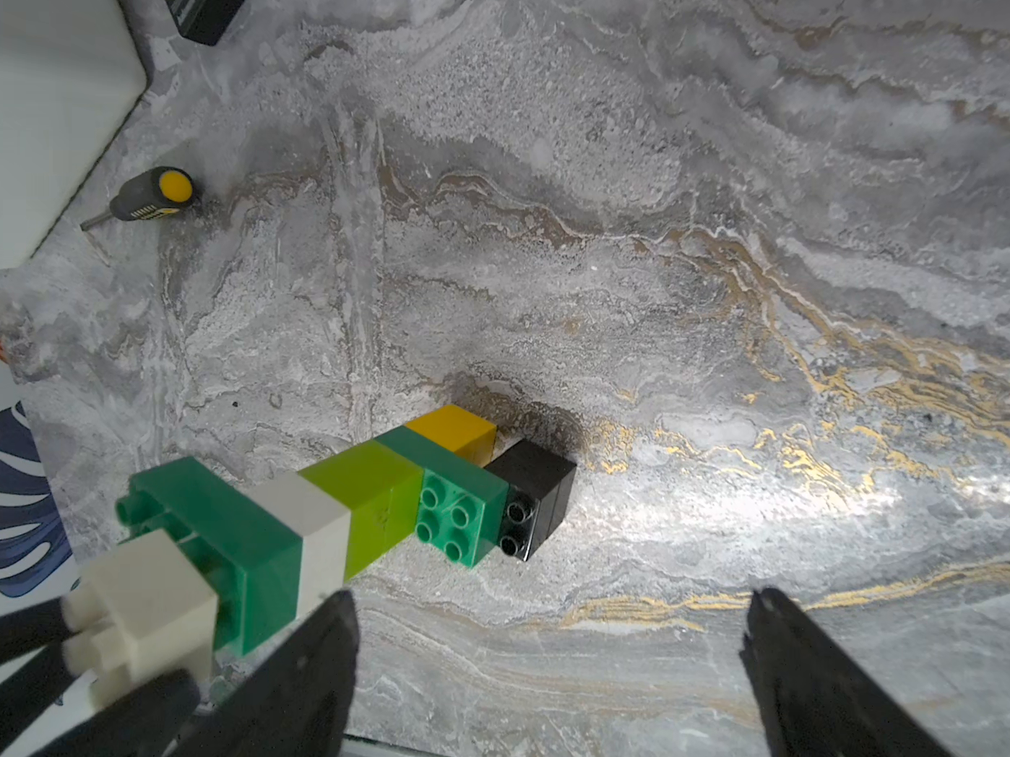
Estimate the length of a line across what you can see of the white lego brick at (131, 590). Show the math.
True span ≈ 3.8 cm
Edges: (121, 544), (152, 676)
Apparent span = √((152 - 121)² + (676 - 544)²) = 136 px
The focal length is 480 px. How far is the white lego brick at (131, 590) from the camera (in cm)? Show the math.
Distance = focal length × true span / apparent span = 480 × 3.8 / 136 = 13.4 cm
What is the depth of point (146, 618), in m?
0.136
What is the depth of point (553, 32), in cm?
20.8
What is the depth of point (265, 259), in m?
0.319
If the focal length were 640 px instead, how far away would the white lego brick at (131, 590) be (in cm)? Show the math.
Distance = focal length × true span / apparent span = 640 × 3.8 / 136 = 17.9 cm
